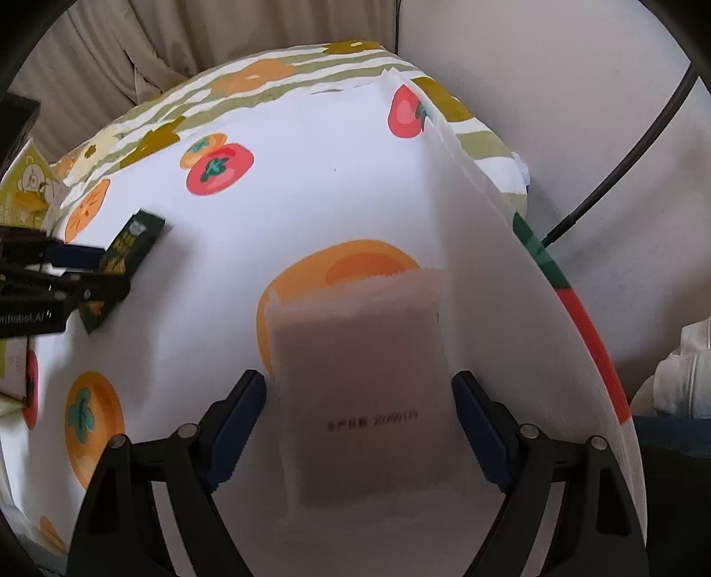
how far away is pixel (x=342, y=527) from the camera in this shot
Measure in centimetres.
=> 8.9
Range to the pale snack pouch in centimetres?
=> 10.6
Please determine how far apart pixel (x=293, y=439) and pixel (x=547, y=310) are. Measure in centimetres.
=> 11.0
